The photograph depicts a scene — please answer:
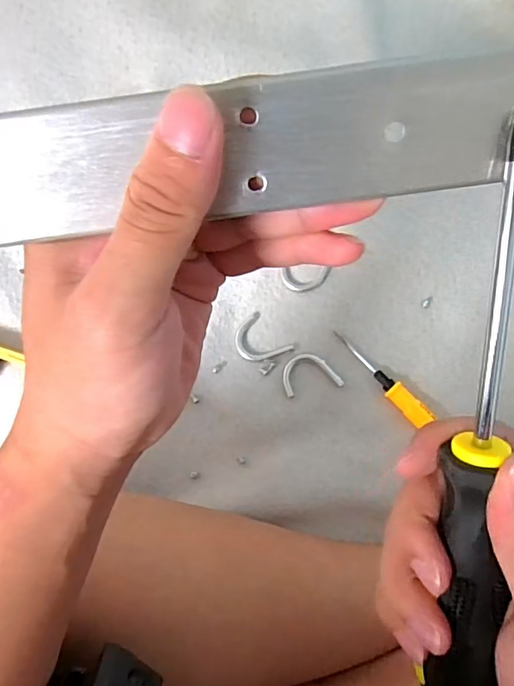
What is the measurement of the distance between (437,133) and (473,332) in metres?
0.282

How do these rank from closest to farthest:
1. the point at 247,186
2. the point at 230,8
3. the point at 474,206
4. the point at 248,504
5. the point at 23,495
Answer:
the point at 247,186 → the point at 23,495 → the point at 248,504 → the point at 474,206 → the point at 230,8

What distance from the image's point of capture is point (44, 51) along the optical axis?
445mm

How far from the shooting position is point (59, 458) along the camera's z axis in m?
0.156

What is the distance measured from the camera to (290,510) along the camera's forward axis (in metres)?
0.350

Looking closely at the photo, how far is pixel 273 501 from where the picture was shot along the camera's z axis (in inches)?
13.88

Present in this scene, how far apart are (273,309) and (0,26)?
0.373 metres

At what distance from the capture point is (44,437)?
0.505 feet

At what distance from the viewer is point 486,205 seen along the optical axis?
0.396m

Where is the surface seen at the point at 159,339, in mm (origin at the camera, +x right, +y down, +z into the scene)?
(-27, -1, 134)

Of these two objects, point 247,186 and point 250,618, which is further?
point 250,618

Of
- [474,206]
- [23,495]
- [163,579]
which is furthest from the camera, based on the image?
[474,206]

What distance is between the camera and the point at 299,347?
1.260ft

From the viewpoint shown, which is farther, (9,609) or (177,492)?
(177,492)

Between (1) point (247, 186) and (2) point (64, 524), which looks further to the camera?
(2) point (64, 524)

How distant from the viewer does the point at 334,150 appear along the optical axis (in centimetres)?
13.3

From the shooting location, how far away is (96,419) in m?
0.145

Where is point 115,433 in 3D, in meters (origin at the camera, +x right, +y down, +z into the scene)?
(-0.044, 0.028, 0.153)

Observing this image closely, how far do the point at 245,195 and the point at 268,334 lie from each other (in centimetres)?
25.6

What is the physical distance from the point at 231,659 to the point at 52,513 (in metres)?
0.164

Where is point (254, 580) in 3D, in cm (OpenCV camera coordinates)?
(-0.1, 13.5, 27.9)

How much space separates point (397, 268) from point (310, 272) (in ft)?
0.224

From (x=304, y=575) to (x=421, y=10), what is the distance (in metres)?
0.460
